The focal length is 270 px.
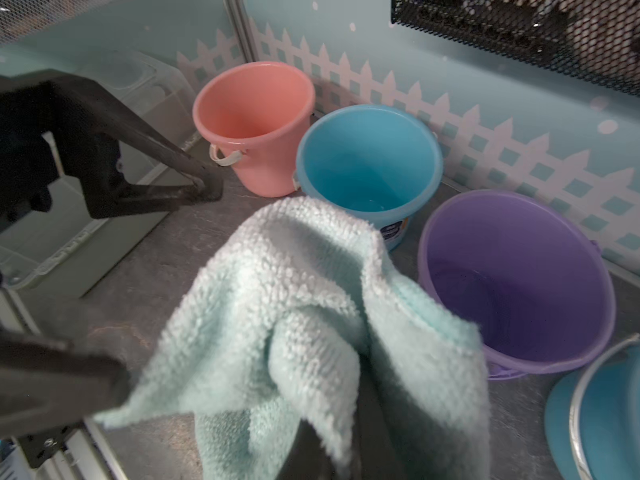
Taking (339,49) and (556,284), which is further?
(339,49)

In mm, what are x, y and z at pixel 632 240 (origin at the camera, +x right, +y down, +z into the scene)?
(558, 1, 440)

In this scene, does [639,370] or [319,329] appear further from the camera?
[639,370]

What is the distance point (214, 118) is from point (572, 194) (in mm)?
690

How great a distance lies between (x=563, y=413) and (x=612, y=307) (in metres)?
0.140

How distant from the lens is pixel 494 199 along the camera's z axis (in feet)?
1.186

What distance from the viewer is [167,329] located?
8.0 cm

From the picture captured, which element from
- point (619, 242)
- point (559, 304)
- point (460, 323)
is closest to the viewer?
point (460, 323)

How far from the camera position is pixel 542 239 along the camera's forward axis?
0.355 metres

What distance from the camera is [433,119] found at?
0.552 meters

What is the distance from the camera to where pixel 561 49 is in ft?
0.738

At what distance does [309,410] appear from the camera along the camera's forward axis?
0.066 metres

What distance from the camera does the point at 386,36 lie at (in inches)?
20.13

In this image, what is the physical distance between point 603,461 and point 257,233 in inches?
16.19

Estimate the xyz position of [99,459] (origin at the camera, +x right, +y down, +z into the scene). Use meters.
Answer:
(-0.338, 0.316, 0.447)

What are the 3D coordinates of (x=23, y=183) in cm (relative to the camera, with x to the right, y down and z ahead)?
(-13.0, -2.3, 12.8)

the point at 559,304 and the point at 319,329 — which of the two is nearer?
the point at 319,329

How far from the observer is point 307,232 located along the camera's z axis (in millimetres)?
96

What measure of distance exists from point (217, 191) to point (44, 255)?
0.512 m

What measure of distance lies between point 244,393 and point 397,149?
468 mm

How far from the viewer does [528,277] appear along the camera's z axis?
394 mm

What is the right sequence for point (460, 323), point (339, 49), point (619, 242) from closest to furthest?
point (460, 323), point (619, 242), point (339, 49)

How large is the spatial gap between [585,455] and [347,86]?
72.4 centimetres
